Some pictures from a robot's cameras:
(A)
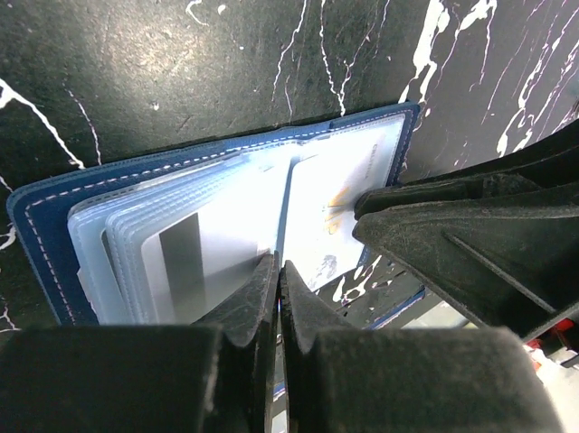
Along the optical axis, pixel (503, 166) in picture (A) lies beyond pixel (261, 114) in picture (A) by four centimetres.
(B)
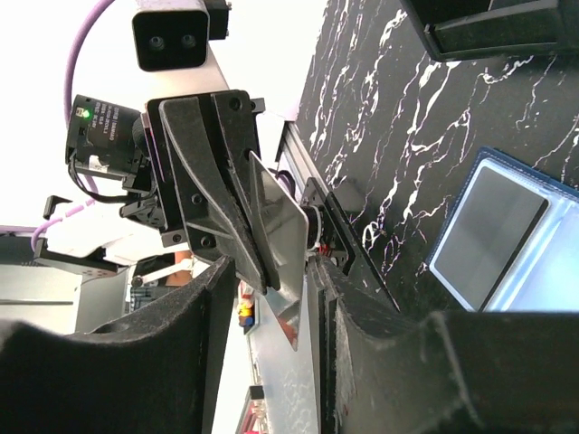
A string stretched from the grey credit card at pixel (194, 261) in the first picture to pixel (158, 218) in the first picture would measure three centimetres.
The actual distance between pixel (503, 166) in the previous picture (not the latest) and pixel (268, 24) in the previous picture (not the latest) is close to twelve centimetres.
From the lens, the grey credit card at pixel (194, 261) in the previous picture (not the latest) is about twelve centimetres away.
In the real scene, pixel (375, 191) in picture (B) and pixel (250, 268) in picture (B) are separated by twenty-four centimetres, point to point.
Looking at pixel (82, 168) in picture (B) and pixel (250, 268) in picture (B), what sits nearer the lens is pixel (250, 268) in picture (B).
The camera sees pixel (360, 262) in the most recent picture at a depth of forty-one centimetres.
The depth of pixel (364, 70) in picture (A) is thirteen centimetres.
